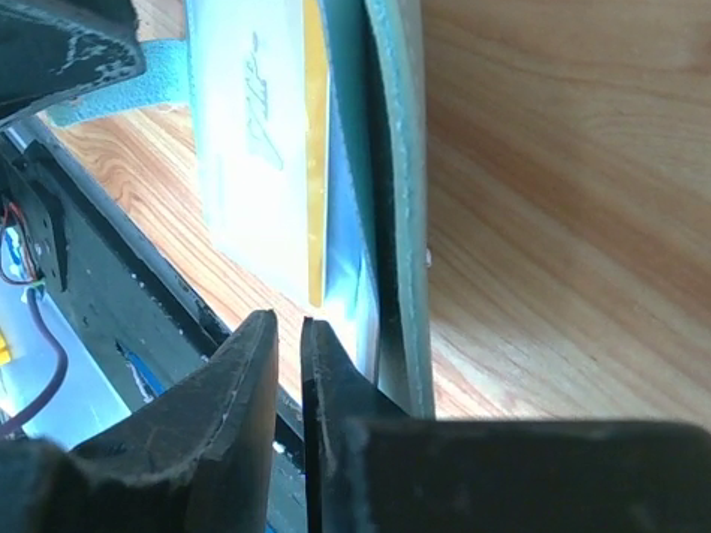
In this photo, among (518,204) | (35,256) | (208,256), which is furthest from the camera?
(35,256)

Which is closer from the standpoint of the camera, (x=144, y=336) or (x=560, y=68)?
(x=560, y=68)

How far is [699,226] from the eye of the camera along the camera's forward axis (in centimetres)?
10.6

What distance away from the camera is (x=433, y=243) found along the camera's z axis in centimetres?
15.2

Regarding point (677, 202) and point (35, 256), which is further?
point (35, 256)

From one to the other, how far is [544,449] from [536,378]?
0.11 metres

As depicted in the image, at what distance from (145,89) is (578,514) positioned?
0.655 ft

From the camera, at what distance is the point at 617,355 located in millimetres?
126

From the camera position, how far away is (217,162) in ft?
0.61

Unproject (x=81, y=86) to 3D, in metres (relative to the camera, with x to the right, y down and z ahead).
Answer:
(-0.078, -0.051, 0.175)

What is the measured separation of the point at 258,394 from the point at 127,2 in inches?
5.22

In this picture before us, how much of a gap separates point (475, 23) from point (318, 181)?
0.169ft

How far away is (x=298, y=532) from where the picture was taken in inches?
10.71

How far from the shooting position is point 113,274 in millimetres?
340

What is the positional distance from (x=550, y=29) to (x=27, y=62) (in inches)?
5.17

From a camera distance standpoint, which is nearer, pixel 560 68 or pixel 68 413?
pixel 560 68

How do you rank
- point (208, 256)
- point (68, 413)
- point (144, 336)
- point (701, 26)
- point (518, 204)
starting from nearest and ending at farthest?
point (701, 26)
point (518, 204)
point (208, 256)
point (144, 336)
point (68, 413)

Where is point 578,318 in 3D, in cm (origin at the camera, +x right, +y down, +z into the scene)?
(4.4, 1.0, 13.0)

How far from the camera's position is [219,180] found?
0.19 m

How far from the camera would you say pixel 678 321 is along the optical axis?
0.12m

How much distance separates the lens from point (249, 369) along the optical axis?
0.11m

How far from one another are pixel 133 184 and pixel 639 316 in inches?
8.63

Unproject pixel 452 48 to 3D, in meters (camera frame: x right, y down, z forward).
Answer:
(0.019, -0.043, 0.128)
